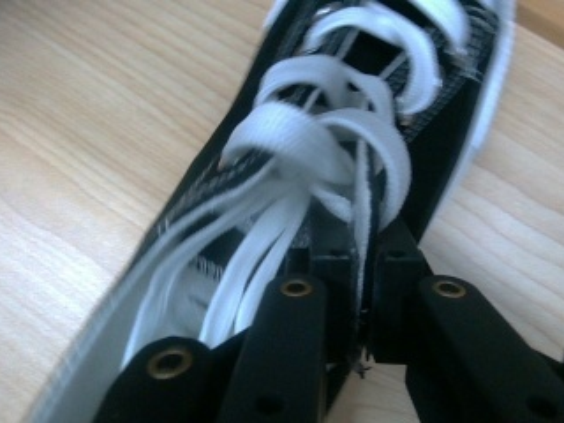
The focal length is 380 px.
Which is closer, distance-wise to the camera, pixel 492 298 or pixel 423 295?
pixel 423 295

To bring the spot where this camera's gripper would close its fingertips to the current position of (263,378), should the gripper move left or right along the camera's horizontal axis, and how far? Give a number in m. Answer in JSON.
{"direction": "left", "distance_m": 0.020}

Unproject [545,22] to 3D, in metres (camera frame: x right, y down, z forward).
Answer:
(0.118, -0.085, 0.162)

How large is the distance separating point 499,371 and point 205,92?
0.153 meters

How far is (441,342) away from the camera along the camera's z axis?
60mm

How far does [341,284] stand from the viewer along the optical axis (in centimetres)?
8.1

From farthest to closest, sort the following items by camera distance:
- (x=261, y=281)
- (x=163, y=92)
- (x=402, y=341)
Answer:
1. (x=163, y=92)
2. (x=261, y=281)
3. (x=402, y=341)

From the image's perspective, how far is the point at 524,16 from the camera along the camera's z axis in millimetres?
166

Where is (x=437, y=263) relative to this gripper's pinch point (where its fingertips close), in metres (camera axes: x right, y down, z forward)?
(0.045, 0.012, 0.038)

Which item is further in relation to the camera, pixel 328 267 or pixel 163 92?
pixel 163 92

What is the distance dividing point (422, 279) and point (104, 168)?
0.138m

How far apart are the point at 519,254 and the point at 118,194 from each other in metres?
0.165

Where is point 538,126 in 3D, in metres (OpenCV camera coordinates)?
(0.113, -0.038, 0.160)

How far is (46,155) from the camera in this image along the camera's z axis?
6.51 inches

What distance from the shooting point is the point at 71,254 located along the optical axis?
0.156 m

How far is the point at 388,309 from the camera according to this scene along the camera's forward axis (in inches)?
3.12

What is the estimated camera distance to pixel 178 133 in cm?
16.5

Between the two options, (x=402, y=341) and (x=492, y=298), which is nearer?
(x=402, y=341)

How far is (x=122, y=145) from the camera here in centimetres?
16.5

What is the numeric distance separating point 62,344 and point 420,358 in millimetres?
135

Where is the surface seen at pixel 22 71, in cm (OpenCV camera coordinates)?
(-11.3, -6.1, 17.4)

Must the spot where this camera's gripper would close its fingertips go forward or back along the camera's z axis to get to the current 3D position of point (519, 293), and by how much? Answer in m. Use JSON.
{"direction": "forward", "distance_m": 0.034}

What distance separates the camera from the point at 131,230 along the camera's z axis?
0.157 m

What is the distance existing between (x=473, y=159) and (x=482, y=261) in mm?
43

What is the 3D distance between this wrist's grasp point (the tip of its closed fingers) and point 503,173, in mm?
92

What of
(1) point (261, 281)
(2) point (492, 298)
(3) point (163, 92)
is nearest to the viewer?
(1) point (261, 281)

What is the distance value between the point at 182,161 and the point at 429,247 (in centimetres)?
10.7
